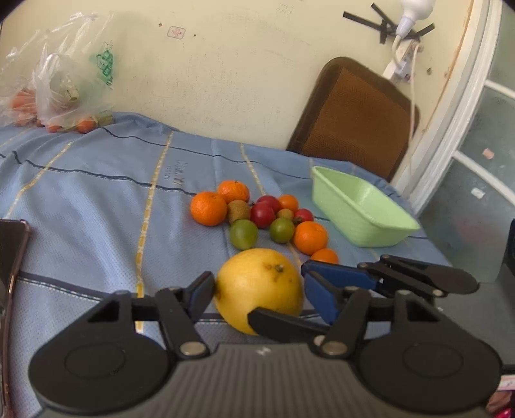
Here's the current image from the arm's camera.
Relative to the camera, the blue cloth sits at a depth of 8 in.
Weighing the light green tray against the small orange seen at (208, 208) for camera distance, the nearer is the small orange.
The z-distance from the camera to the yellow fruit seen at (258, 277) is 6 in.
